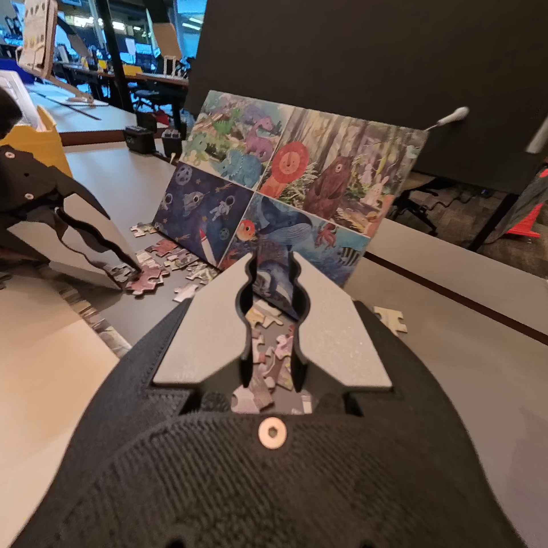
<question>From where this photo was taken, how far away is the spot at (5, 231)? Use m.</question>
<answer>0.204</answer>
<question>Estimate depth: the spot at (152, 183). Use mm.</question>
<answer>504</answer>
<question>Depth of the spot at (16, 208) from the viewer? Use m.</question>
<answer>0.211</answer>
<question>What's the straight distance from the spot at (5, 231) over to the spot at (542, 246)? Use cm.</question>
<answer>322.5</answer>
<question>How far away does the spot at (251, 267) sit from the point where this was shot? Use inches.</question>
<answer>4.9</answer>
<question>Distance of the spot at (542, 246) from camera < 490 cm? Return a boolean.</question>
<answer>True</answer>
